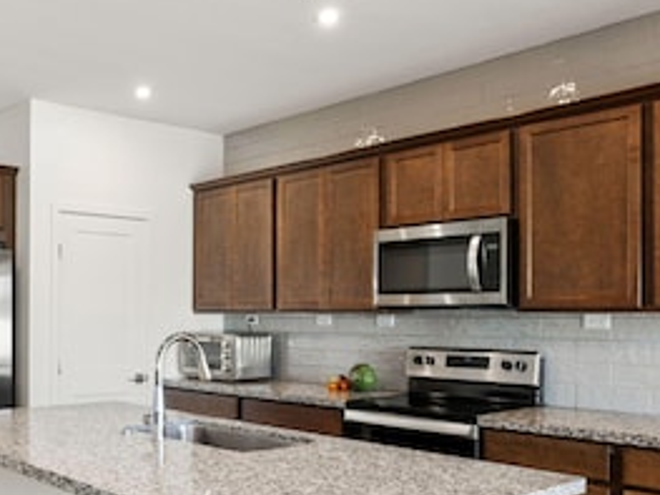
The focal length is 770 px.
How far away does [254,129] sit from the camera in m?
5.72

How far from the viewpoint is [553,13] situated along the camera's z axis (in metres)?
3.86

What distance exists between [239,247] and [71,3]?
2.27 meters

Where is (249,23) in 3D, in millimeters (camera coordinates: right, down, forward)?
(-400, -1035, 3687)

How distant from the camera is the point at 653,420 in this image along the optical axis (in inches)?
141

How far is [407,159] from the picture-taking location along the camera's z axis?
172 inches

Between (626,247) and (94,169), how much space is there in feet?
10.3

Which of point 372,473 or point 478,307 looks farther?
point 478,307

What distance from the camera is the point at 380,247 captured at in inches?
173

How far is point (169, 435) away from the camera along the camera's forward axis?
105 inches

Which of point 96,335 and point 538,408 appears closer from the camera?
point 538,408

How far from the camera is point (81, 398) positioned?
4.72 meters

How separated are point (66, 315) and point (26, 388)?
0.54 meters

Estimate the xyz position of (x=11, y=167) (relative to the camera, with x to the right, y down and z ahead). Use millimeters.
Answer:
(-2035, -525, 4647)

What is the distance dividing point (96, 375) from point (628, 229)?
314 centimetres

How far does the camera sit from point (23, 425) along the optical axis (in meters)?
2.62

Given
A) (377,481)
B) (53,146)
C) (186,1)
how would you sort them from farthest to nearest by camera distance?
1. (53,146)
2. (186,1)
3. (377,481)

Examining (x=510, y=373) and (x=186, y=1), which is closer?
(x=186, y=1)

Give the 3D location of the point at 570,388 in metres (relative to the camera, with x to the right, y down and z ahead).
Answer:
(1.13, 0.70, 4.04)

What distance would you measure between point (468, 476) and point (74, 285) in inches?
132

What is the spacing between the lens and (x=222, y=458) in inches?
85.1

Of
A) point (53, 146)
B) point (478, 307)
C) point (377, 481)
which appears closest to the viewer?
point (377, 481)

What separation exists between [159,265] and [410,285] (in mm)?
1899
